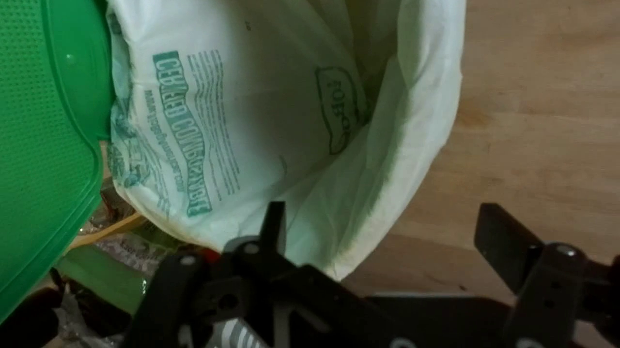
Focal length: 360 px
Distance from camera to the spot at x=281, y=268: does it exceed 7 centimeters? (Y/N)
Y
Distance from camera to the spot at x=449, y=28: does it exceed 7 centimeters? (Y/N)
Y
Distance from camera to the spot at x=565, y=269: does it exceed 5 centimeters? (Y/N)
Y
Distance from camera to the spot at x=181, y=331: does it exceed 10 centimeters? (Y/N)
N
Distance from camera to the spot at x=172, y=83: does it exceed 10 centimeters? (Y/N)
Y
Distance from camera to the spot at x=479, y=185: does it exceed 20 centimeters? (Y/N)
Y
